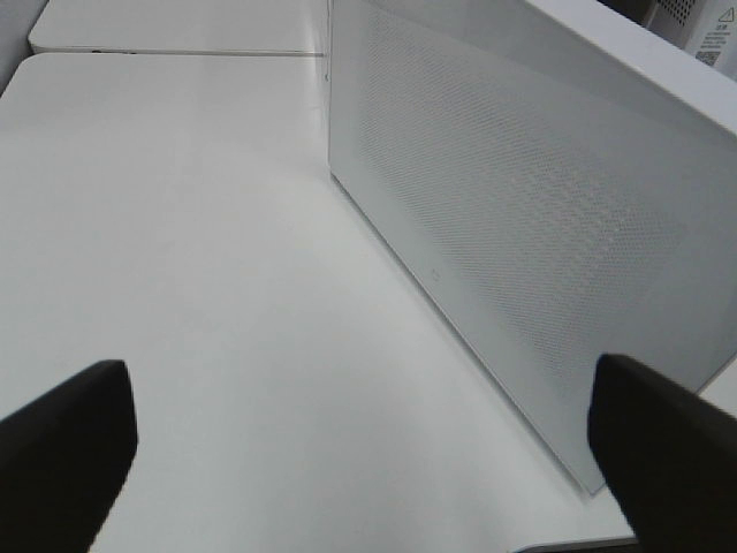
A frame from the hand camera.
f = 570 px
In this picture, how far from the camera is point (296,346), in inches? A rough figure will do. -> 17 inches.
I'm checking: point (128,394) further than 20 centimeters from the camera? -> No.
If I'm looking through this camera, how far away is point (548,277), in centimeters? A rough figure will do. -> 32 centimeters.
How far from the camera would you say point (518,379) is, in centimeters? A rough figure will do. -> 39 centimeters.
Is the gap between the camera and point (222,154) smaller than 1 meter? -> Yes.
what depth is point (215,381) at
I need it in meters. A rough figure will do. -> 0.40 meters.
